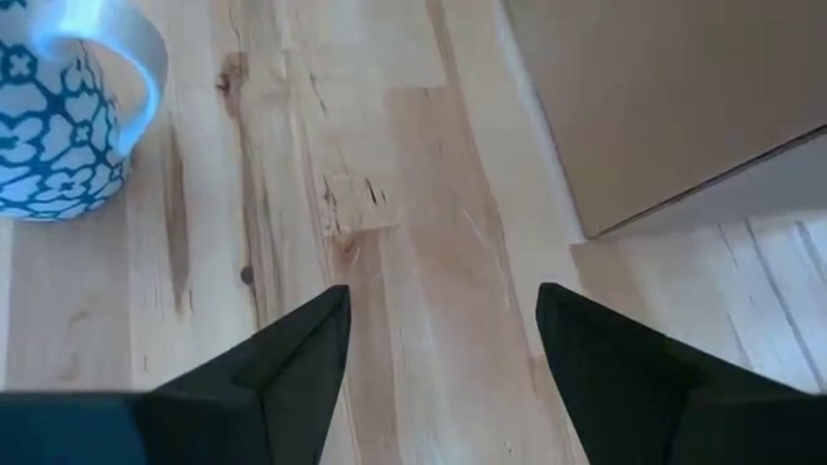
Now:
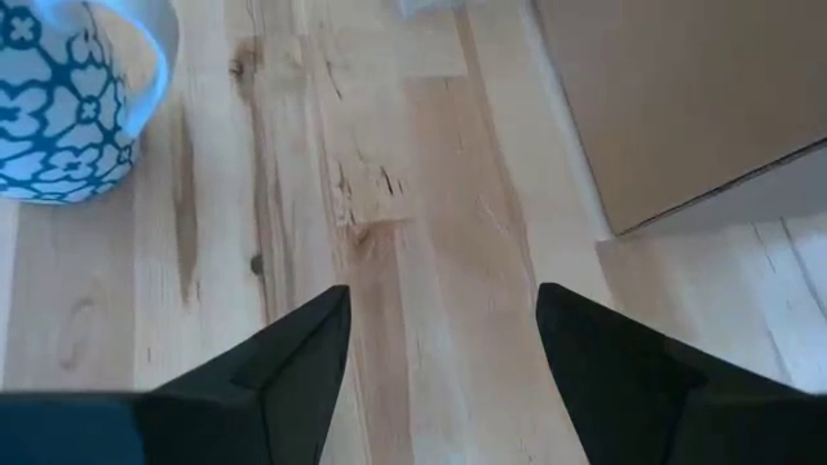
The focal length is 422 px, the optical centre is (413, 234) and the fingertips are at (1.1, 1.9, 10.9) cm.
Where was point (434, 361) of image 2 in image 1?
[419, 360]
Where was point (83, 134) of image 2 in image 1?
[77, 157]
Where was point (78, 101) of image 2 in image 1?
[71, 126]
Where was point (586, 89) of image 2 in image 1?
[560, 100]
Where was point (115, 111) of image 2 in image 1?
[107, 132]
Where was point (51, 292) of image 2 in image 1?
[47, 306]
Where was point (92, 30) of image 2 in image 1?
[83, 58]
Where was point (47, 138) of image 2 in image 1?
[43, 162]
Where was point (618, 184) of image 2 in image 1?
[591, 189]
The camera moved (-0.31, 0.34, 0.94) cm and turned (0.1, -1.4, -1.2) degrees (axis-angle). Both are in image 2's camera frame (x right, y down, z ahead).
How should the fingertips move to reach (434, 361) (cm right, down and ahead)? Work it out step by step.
Same point in image 1: (419, 360)
Lens distortion: small
Without the rotation = (419, 360) rotated by (-0.1, 1.4, 1.2) degrees = (427, 361)
Parallax in x = 427 - 434 = -7 px, too small to triangulate
Depth by eye ≈ 16.8 cm
Right of the camera = (x - centre x) · depth / focal length = (434 - 413) · 16.8 / 422 = 0.8 cm
Down from the camera = (y - centre y) · depth / focal length = (361 - 234) · 16.8 / 422 = 5.1 cm
From the fingertips = (right, down, depth) - fingertips = (0.8, 5.1, 16.8) - (1.1, 1.9, 10.9) = (-0.3, 3.2, 5.9) cm
Would closing now pinch that exact spot? no
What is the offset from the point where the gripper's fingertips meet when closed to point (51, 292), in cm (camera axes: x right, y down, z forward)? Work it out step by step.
Same point in image 1: (47, 306)
Lens distortion: small
Without the rotation = (47, 306) rotated by (-0.1, 1.4, 1.2) degrees = (63, 298)
Parallax in x = 63 - 51 = 12 px
Pixels from centre = 63 - 413 = -350 px
Depth = (focal length · move right - pixels from centre · move ahead) / parallax = (422 · (-0.31) - (-350) · 0.94) / 12 = (-130.82 - (-329)) / 12 = 198.18 / 12 = 16.5 cm
Right of the camera ≈ -14.4 cm
Down from the camera ≈ 2.3 cm
From the fingertips = (right, down, depth) - fingertips = (-14.4, 2.3, 16.5) - (1.1, 1.9, 10.9) = (-15.5, 0.4, 5.6) cm
Would closing now pinch that exact spot? no
